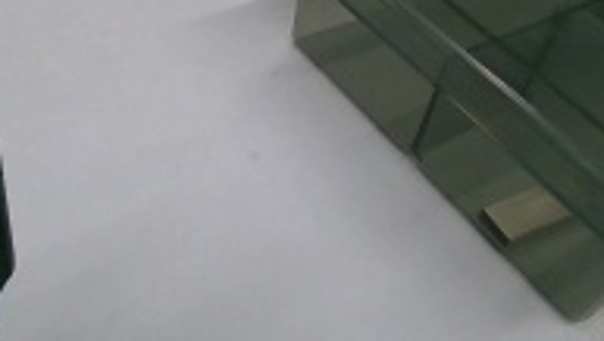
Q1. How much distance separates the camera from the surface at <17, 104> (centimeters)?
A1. 19.6

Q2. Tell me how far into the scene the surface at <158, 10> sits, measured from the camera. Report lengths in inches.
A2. 9.2

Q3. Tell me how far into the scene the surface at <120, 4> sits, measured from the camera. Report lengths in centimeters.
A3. 23.3

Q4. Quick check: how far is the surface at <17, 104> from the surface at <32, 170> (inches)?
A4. 1.0

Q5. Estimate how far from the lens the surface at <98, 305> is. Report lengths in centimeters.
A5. 15.9

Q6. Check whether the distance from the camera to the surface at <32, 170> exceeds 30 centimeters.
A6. no

